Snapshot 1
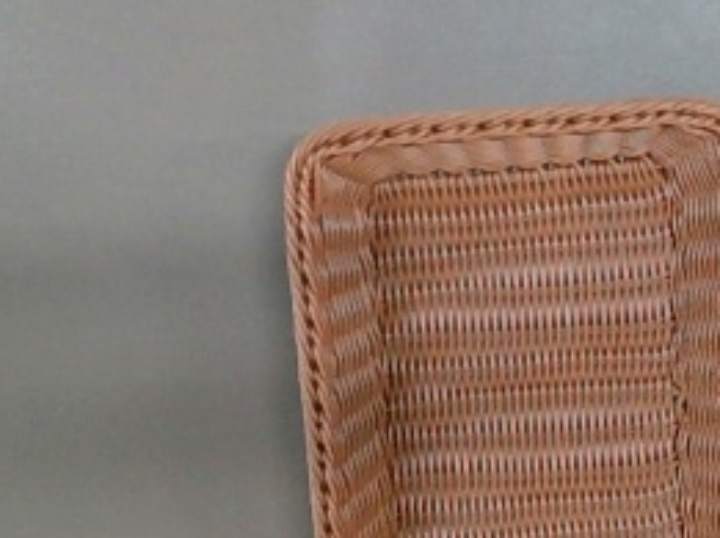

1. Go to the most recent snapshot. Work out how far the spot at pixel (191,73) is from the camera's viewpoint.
60.9 cm
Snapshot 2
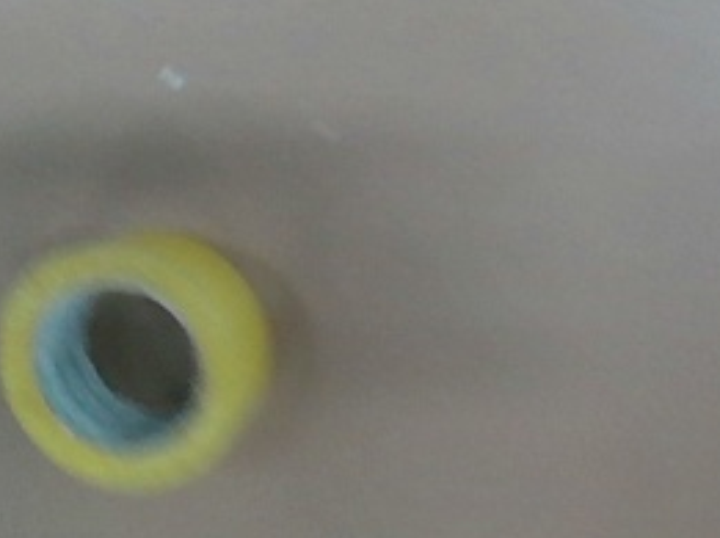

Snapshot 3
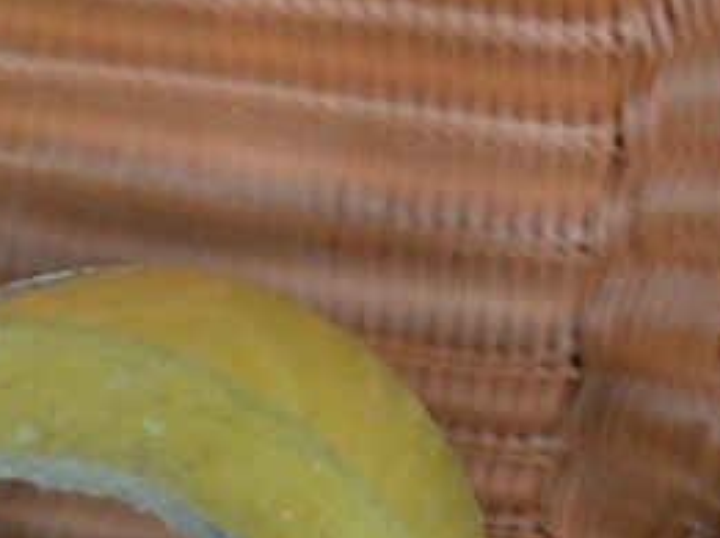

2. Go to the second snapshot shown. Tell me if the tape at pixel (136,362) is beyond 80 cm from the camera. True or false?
false
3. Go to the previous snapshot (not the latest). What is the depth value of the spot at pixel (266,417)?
51.2 cm
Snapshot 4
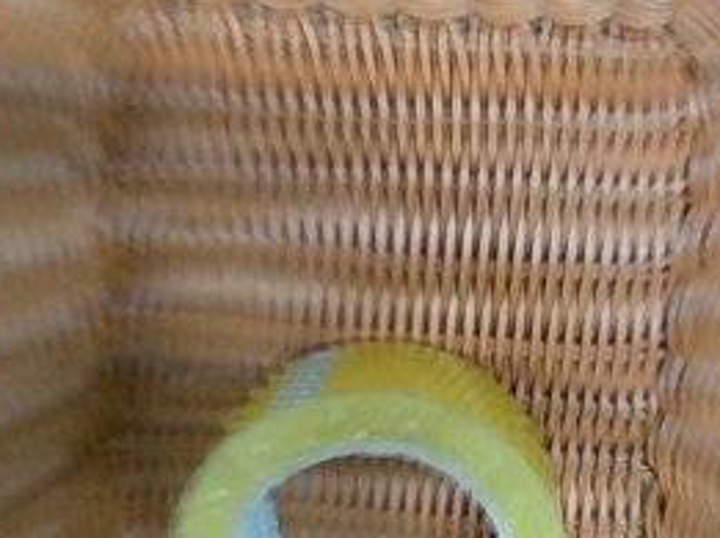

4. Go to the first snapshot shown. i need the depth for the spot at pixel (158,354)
63.9 cm
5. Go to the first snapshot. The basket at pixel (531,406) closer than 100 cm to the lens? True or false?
true
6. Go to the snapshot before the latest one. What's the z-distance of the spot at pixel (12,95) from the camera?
23.1 cm
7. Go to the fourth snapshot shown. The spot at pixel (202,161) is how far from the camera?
31.5 cm
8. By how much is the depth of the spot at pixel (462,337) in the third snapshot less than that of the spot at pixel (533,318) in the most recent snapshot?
8.7 cm
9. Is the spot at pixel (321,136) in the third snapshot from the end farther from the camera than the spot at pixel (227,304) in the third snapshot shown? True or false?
true
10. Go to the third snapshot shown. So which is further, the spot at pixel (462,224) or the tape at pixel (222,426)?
the spot at pixel (462,224)
